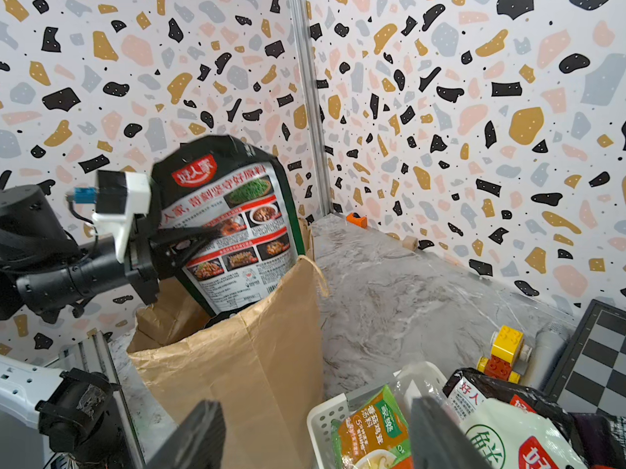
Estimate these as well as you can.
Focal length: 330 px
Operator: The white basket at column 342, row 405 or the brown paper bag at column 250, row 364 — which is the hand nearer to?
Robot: brown paper bag
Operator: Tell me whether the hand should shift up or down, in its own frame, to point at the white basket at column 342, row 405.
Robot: down
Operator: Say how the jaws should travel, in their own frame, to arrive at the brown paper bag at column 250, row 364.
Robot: left: 7.4 cm, down: 19.5 cm, forward: 19.3 cm
